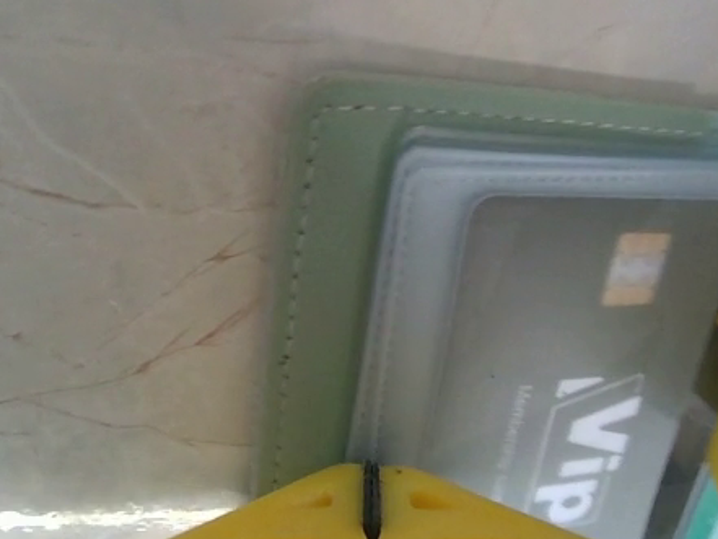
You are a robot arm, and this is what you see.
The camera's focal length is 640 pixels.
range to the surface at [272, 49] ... 7.0 centimetres
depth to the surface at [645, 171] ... 8.7 centimetres
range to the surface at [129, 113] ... 6.8 centimetres
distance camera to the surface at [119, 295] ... 7.7 centimetres
